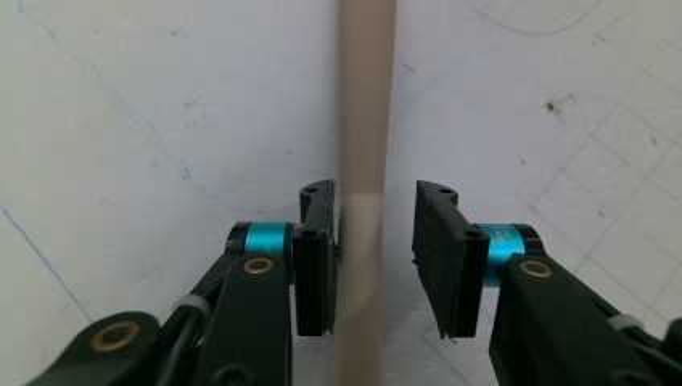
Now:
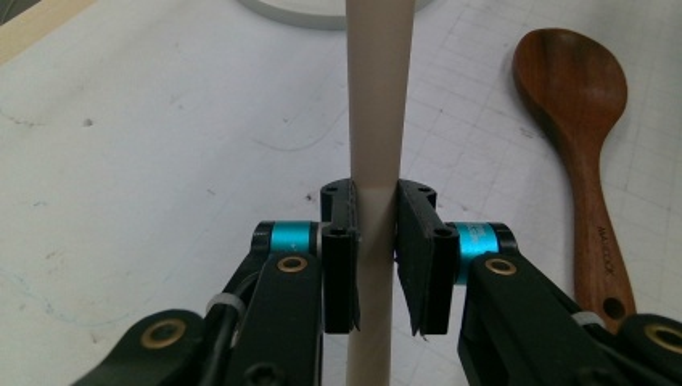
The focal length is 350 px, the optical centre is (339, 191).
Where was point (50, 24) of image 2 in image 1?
out of view
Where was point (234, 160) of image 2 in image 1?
[442, 29]
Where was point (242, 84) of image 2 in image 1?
out of view
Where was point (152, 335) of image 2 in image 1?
on the gripper
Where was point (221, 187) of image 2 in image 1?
[423, 63]
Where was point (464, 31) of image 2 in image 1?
out of view
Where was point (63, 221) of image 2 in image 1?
[207, 62]
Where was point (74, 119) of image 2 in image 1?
out of view
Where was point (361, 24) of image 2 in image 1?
moved
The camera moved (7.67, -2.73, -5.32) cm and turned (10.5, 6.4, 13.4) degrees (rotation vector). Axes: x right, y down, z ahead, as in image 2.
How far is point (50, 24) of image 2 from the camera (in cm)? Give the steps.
Match in image 1: out of view, so can't triangulate
Depth by eye ≈ 26.9 cm
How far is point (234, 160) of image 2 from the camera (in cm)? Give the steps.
Match in image 1: (442, 29)
Lens distortion: small
Corrected for the turn = (442, 29) rotated by (-10.5, -6.4, -13.4) degrees = (366, 90)
Parallax in x = 366 - 234 = 132 px
Pixels from centre = 366 - 339 = 27 px
Depth = (focal length · move right - pixels from centre · move ahead) / parallax = (350 · 7.67 - 27 · (-5.32)) / 132 = (2684.5 - (-143.64)) / 132 = 2828.14 / 132 = 21.4 cm
